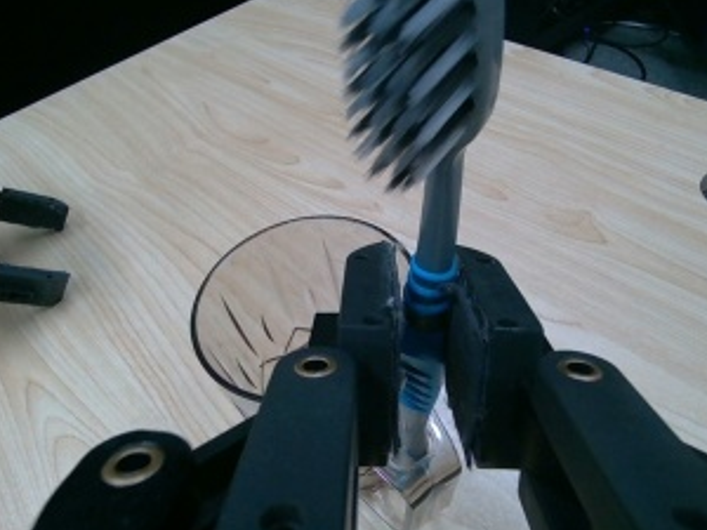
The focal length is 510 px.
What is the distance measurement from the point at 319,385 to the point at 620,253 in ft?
0.890

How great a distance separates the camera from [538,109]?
1.280ft

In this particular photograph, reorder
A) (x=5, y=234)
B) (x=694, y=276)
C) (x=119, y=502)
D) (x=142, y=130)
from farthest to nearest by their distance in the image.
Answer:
(x=142, y=130) → (x=5, y=234) → (x=694, y=276) → (x=119, y=502)

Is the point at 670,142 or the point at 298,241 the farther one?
the point at 670,142

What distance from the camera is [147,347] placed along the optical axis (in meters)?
0.294

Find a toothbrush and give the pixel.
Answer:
(432,142)

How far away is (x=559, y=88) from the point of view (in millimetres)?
405

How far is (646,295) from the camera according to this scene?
26.7cm

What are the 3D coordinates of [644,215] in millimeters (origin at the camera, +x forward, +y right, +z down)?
(305, 178, -30)

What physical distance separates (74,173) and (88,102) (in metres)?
0.114

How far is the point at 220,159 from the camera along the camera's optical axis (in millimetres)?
405

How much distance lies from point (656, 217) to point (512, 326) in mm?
280

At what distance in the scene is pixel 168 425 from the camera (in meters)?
0.258

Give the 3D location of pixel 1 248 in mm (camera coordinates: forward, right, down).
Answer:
(371, -249, -12)

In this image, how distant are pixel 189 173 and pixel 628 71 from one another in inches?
63.22

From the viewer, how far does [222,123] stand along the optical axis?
1.436ft

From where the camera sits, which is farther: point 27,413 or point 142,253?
point 142,253

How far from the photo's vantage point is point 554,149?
357 millimetres
